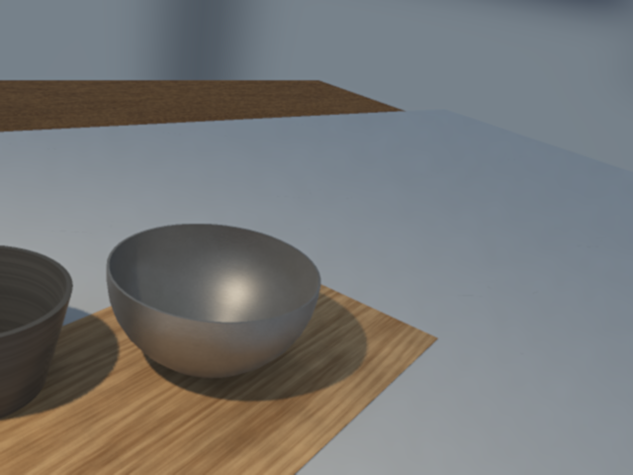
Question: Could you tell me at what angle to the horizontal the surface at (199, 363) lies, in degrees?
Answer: approximately 63°

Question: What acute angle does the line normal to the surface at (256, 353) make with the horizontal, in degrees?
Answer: approximately 18°

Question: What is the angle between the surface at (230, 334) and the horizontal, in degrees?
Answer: approximately 87°

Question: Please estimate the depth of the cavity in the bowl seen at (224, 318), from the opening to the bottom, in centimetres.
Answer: approximately 7.3 cm

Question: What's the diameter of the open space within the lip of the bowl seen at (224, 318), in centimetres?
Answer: approximately 15.0 cm

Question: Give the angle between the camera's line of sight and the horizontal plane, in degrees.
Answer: approximately 23°

